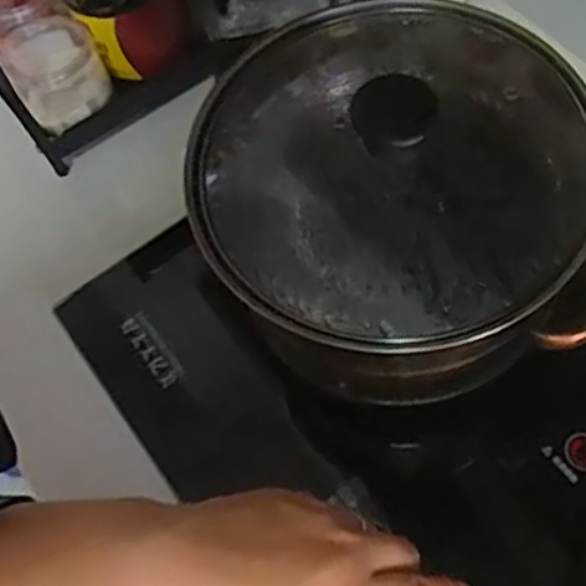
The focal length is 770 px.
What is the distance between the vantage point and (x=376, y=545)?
0.38 m

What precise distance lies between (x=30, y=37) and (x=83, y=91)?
0.219ft

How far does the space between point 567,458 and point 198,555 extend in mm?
316

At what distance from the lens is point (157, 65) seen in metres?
0.74

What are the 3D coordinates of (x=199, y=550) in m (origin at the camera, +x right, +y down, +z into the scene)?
(-0.036, 0.104, 0.343)

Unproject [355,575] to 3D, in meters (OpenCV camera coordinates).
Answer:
(0.030, 0.123, 0.358)

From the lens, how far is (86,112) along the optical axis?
0.68 metres

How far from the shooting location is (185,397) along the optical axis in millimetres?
1396

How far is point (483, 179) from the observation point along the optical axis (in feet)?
1.52

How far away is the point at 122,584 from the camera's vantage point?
33.6cm

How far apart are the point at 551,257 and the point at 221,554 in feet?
0.78

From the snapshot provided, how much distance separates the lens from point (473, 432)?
71.4 centimetres

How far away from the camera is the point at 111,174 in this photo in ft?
2.88

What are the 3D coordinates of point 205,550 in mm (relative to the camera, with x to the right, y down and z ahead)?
(-34, 104, 344)

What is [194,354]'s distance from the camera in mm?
1400
